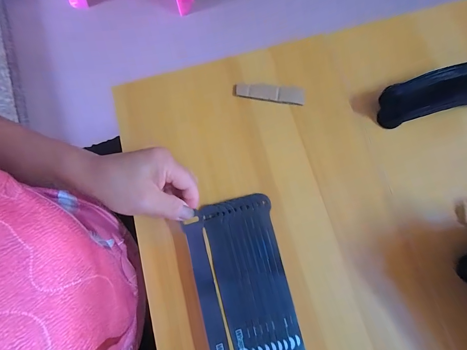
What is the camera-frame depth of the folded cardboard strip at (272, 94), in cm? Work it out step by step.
Edge pixels: (232, 89), (304, 97)
Real size across the view ~ 9.1 cm
Size in the image = sqrt((304 - 232)**2 + (97 - 89)**2) = 72 px
Focal length ~ 270 px
Distance = focal length * real size / size in the image = 270 * 9.1 / 72 = 34.1 cm
